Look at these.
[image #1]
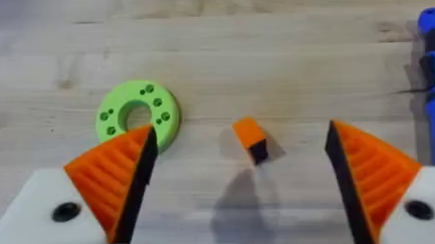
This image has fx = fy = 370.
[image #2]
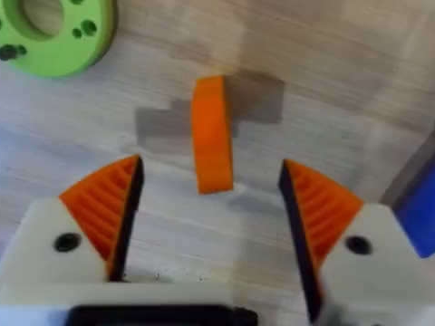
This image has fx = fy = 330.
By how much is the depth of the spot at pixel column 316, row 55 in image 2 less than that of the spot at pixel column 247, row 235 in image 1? 13.4 centimeters.
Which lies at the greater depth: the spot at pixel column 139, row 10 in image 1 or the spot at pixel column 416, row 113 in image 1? The spot at pixel column 139, row 10 in image 1.
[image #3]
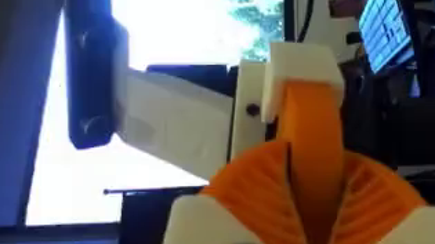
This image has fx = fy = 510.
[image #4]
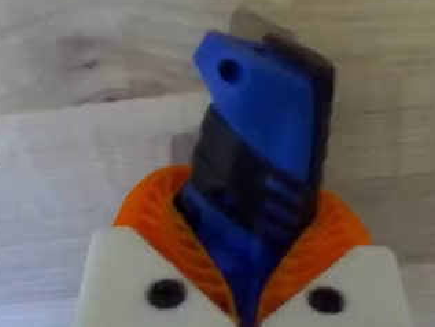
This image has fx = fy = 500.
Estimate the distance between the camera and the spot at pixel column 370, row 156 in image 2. Approximately 27.6 centimeters.
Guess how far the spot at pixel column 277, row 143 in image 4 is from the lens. Approximately 16.7 centimeters.
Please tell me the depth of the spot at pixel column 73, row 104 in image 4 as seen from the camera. Approximately 21.3 centimeters.
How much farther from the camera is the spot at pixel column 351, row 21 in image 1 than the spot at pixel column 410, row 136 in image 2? 14.6 centimeters.
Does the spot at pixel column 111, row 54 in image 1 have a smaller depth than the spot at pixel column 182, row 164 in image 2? Nope.
